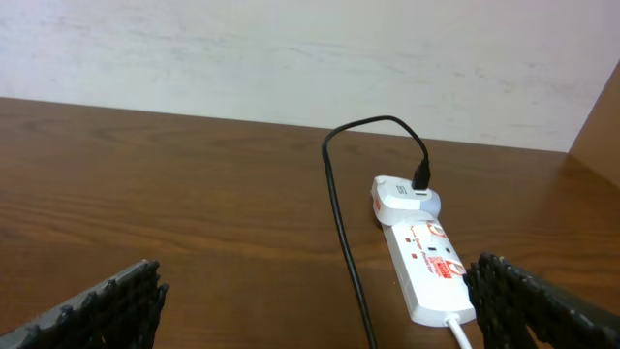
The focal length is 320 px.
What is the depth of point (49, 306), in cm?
25.2
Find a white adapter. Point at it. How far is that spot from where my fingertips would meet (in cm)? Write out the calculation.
Where the fingertips would meet: pixel (306, 288), depth ≈ 9.5 cm
White adapter: pixel (408, 207), depth ≈ 34.4 cm
Forward = object depth - fingertip depth = 34.4 - 9.5 = 24.9 cm
Right of the fingertips ≈ 11.1 cm
Down from the fingertips ≈ 0.4 cm
Total distance = √(forward² + right² + down²) = √(24.9² + 11.1² + 0.4²) = 27.3 cm
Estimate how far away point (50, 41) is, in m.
0.54
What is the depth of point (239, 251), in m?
0.32
